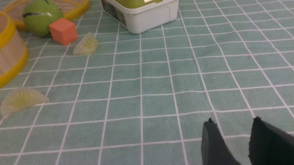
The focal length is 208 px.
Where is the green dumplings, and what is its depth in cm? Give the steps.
Location: (20, 101)
Edge pixels: (17, 88), (25, 109)
Size in the image = √((25 − 17)² + (109 − 88)²) = 22 px
Real size ≈ 3.1 cm
Distance = focal length × real size ÷ size in the image = 208 × 3.1 ÷ 22 = 29.3 cm
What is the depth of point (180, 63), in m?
0.354
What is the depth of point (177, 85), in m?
0.313
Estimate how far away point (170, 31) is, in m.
0.433
